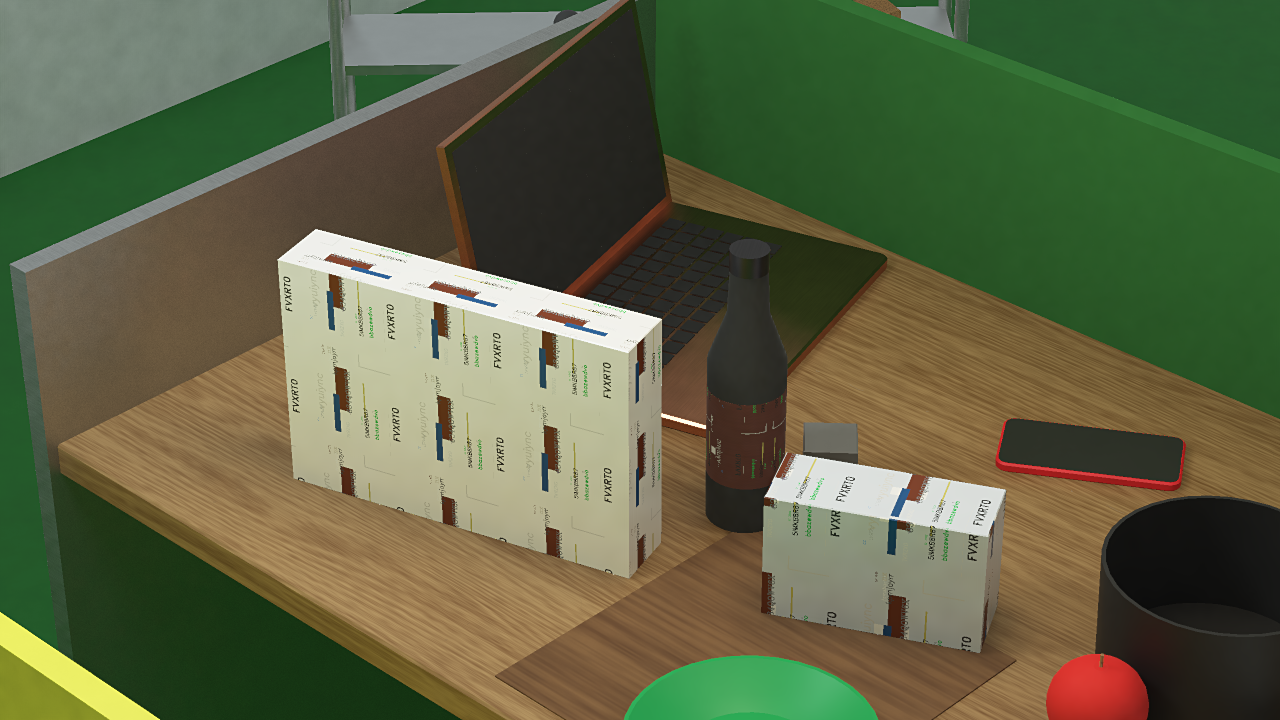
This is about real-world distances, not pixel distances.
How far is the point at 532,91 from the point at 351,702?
64.3cm

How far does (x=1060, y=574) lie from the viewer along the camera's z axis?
2.233m

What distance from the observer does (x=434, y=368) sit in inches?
87.36

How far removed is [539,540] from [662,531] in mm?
98

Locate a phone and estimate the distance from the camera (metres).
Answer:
[1091,454], 2.358 metres

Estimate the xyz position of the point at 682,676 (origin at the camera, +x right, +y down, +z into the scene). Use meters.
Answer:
(0.030, 0.221, 2.089)

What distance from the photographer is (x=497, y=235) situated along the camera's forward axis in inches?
96.63

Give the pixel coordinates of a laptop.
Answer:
[615,219]

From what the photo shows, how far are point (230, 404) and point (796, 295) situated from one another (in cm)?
49.3

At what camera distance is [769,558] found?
2.162 metres

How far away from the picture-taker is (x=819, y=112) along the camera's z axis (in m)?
2.648

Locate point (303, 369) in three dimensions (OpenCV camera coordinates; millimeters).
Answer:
(-257, 7, 2282)

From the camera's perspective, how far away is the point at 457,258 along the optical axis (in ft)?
8.673

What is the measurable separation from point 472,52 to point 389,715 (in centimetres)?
132.7

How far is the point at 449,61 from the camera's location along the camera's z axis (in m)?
3.910

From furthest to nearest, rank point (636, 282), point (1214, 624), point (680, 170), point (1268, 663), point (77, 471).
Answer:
1. point (680, 170)
2. point (636, 282)
3. point (77, 471)
4. point (1214, 624)
5. point (1268, 663)

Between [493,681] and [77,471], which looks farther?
[77,471]

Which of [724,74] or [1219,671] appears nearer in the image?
[1219,671]

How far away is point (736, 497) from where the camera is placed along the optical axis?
2.261 metres
